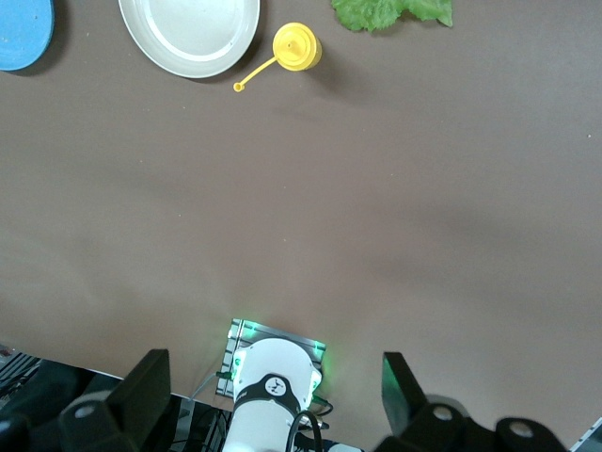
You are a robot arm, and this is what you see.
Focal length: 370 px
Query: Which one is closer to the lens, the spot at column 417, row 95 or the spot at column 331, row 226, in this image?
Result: spot at column 417, row 95
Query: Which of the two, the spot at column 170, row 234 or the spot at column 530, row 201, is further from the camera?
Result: spot at column 170, row 234
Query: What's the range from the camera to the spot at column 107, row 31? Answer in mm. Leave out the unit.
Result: 538
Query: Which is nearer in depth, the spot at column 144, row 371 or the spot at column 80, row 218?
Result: spot at column 144, row 371
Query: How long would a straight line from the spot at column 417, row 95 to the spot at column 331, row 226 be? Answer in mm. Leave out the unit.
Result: 243
